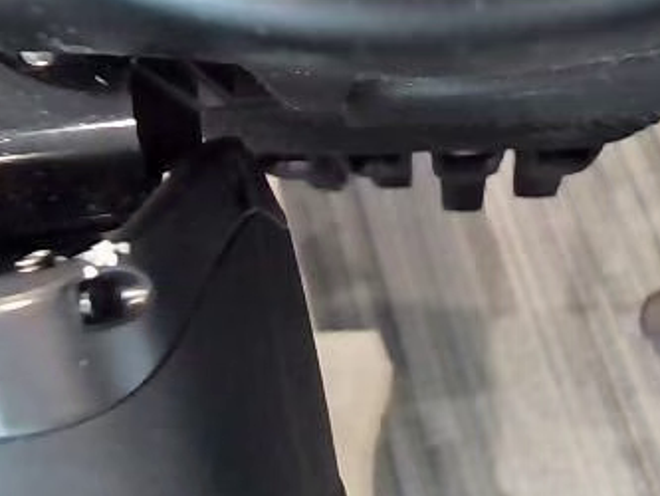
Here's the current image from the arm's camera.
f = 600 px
[request] How far off is pixel 435,411 from whoever took this picture? Reply in plain English.
[reply] The estimated depth of pixel 435,411 from the camera is 60.3 centimetres.
[request] How far off is pixel 324,171 from whoever took this picture? Reply in plain English.
[reply] The estimated depth of pixel 324,171 from the camera is 9.9 centimetres.
[request] How far off is pixel 575,28 from whoever took this picture? Reply in plain English.
[reply] The estimated depth of pixel 575,28 from the camera is 5.1 centimetres.
[request] How far off is pixel 474,86 from whoever took this picture? Reply in plain English.
[reply] The estimated depth of pixel 474,86 from the camera is 6.5 centimetres.
[request] How far off is pixel 456,344 from whoever took this picture? Reply in plain English.
[reply] The estimated depth of pixel 456,344 from the camera is 60.5 centimetres.
[request] How far off is pixel 300,370 from whoever took this picture? Reply in plain English.
[reply] The estimated depth of pixel 300,370 from the camera is 7.3 centimetres.
[request] For this image, determine the depth of pixel 264,245. Reply in plain English.
[reply] Seen from the camera, pixel 264,245 lies at a depth of 6.5 centimetres.
[request] Distance between pixel 456,344 and pixel 474,86 please
Reply in plain English.
[reply] Going straight from pixel 456,344 to pixel 474,86 covers 56.4 centimetres.
